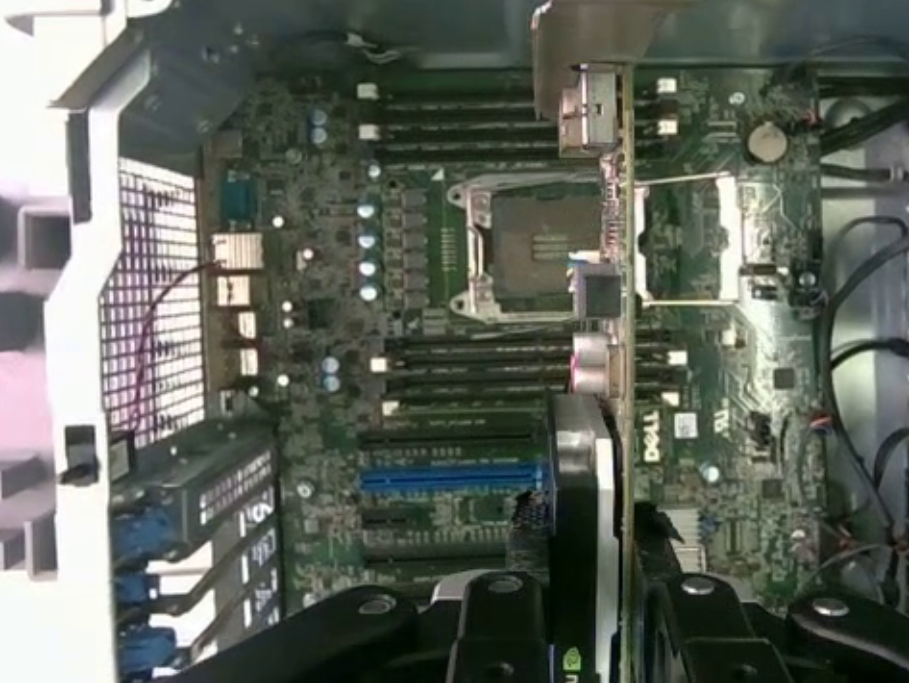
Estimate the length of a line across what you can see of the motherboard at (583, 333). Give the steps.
True size: about 30.2 cm
Edge pixels: (208, 338), (809, 331)
Size in pixels = sqrt((809 - 208)^2 + (338 - 331)^2) = 601 px
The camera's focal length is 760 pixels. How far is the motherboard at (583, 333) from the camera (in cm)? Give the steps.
Depth = focal length * true size / size in pixels = 760 * 30.2 / 601 = 38.2 cm
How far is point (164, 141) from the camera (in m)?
0.303
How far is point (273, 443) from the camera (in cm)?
38.2
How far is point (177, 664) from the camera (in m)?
0.280
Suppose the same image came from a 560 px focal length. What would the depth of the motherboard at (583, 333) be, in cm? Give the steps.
Depth = focal length * true size / size in pixels = 560 * 30.2 / 601 = 28.1 cm
